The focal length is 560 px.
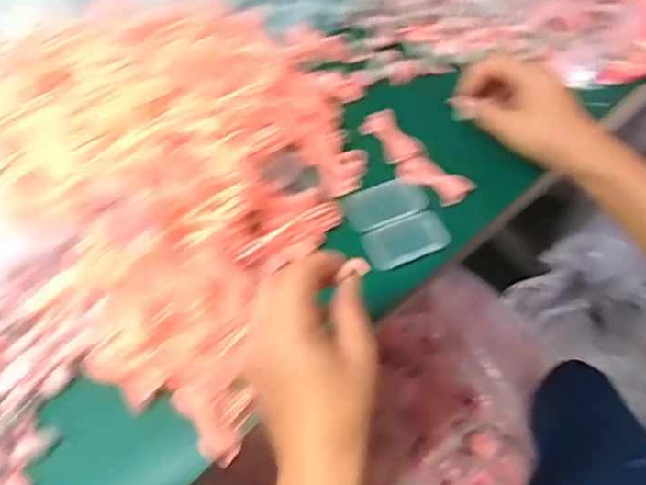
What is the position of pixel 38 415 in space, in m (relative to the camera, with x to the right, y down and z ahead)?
(-0.187, 0.115, 0.391)

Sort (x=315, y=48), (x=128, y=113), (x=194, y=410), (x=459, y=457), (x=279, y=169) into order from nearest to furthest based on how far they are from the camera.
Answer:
1. (x=194, y=410)
2. (x=128, y=113)
3. (x=279, y=169)
4. (x=315, y=48)
5. (x=459, y=457)

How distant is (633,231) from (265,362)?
0.994 ft

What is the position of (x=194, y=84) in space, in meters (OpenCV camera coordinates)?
(-0.100, -0.124, 0.451)

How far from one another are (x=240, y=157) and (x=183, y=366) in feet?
0.514

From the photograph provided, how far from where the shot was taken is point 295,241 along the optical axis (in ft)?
1.438

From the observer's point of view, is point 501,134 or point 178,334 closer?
point 178,334

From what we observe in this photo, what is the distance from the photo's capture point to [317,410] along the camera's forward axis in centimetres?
28.3

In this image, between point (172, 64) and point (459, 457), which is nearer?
point (172, 64)

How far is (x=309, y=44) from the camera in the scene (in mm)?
569

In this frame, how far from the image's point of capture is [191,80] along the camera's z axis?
0.451 metres

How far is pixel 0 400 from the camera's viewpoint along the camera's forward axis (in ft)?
1.279

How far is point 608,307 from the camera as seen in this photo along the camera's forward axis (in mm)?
1019

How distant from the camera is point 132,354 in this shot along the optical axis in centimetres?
38.2

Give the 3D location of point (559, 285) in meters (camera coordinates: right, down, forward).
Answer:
(0.436, 0.079, 0.987)

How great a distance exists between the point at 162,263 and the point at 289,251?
0.309 feet

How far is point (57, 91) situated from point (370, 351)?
1.069 ft

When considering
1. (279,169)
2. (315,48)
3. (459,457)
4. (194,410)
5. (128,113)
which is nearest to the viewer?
(194,410)

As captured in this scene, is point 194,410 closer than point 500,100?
Yes

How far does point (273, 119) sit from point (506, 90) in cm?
19.6

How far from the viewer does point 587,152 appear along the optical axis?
41.2cm

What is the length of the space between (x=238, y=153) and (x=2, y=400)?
22.8 centimetres

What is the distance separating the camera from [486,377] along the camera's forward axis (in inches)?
22.75
